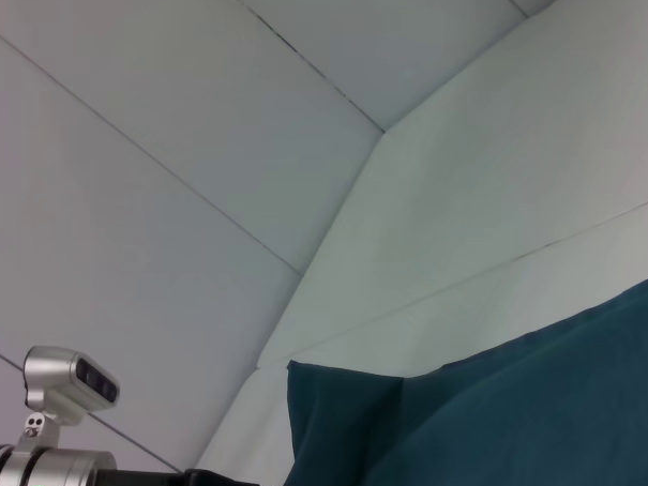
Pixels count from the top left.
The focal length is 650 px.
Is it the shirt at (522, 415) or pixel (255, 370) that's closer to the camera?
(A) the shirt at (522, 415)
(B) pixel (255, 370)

A

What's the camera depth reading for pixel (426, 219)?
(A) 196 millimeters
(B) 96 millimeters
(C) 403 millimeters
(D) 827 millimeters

D

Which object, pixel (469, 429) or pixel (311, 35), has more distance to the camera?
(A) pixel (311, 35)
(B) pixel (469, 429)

A

